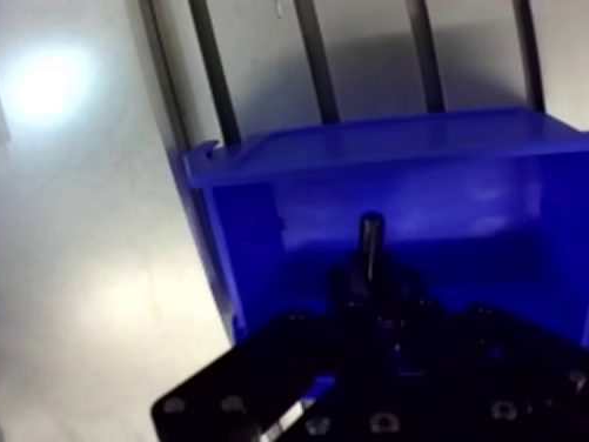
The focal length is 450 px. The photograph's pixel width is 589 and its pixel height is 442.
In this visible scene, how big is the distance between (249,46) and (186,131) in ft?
0.180

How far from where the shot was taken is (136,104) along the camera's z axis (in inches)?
8.22

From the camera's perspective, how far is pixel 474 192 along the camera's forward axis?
206 mm

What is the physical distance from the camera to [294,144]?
0.184m

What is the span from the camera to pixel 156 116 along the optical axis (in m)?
0.210

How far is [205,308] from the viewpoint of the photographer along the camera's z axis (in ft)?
0.819

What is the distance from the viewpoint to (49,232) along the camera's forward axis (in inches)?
9.85

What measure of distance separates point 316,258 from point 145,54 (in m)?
0.135

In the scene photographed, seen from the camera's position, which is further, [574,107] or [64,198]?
[64,198]

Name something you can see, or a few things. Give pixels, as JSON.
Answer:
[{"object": "blue bin", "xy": [406, 132]}]

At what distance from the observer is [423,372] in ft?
0.354

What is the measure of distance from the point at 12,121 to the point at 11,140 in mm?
12

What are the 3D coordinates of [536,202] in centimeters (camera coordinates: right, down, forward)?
(12.0, -0.9, 20.1)

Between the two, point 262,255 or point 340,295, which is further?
point 262,255

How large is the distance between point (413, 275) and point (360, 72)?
0.096 meters

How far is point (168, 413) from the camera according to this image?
90mm

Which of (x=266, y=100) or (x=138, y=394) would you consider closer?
(x=266, y=100)

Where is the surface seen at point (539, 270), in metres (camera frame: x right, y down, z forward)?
(0.125, 0.025, 0.206)
